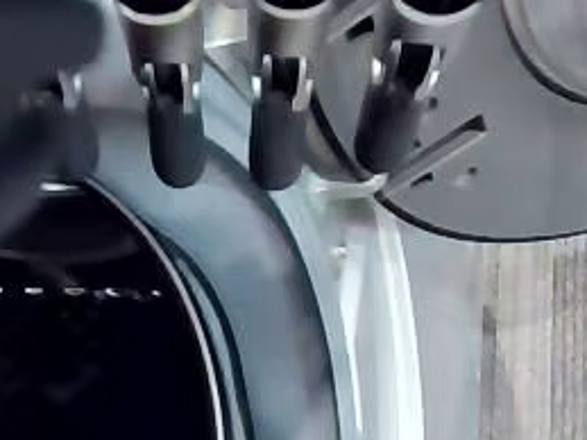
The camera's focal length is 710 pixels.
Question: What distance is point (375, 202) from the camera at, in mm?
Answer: 306 millimeters

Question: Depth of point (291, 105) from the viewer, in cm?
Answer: 18.1 centimeters

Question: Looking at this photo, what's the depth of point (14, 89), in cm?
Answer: 6.3 centimeters

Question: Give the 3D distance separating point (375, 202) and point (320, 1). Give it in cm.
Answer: 18.0 centimeters

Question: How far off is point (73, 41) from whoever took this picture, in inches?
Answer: 2.6 inches

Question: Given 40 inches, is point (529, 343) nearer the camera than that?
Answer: yes

